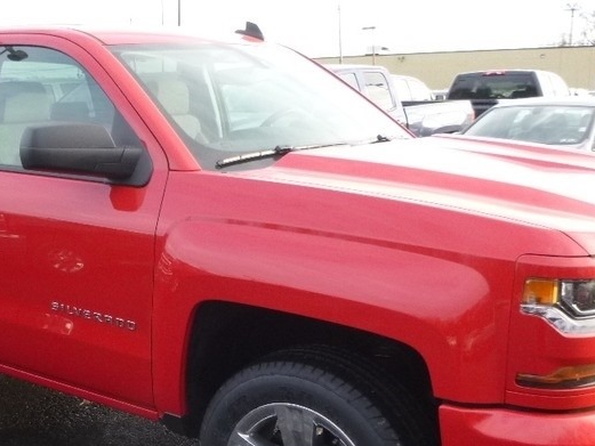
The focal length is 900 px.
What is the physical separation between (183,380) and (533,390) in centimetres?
122

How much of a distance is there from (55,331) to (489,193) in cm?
169

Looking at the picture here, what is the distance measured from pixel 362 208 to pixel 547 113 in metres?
8.18

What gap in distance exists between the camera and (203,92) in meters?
3.60

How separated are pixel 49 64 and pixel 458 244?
1926 millimetres

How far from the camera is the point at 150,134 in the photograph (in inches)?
126

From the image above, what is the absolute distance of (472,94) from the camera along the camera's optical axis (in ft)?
63.4

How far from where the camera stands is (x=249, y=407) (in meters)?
2.93

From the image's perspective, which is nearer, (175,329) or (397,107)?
(175,329)

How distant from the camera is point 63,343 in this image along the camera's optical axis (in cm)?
337

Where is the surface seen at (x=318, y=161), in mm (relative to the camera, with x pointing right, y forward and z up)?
(70, 3230, 217)

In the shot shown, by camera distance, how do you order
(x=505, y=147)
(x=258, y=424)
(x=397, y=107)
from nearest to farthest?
(x=258, y=424), (x=505, y=147), (x=397, y=107)

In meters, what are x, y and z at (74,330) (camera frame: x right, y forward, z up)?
(-0.84, 3.32, -0.40)

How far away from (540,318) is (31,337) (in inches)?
78.9

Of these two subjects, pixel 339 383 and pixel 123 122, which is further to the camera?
pixel 123 122

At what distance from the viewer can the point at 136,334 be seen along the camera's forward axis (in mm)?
3147

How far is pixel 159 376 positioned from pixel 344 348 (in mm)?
693

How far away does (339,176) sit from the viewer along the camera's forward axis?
302 centimetres

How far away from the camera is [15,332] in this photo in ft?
11.6

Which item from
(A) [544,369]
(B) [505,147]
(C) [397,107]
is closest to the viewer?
(A) [544,369]

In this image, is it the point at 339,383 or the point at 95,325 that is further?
the point at 95,325

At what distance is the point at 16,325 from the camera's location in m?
3.51

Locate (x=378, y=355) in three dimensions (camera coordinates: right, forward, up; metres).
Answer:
(0.27, 2.97, -0.44)
